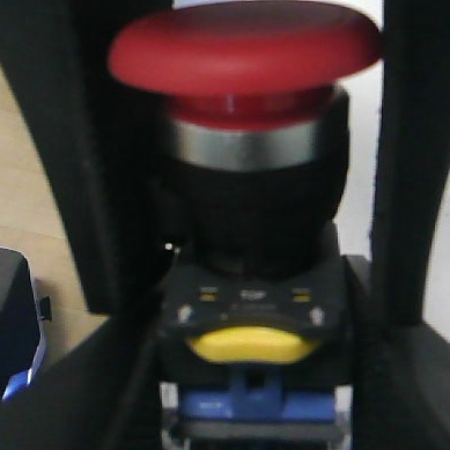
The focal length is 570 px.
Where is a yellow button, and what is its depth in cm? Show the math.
Pixel: (236, 345)
Edges: (189, 343), (316, 346)
Span in the image = √((316 - 189)² + (346 - 343)²) = 127 px
Physical span ≈ 1.9 cm
Distance = focal length · physical span / span in the image = 570 · 1.9 / 127 = 8.5 cm
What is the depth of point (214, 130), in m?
0.076
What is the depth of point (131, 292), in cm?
9.1
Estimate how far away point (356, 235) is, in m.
0.399
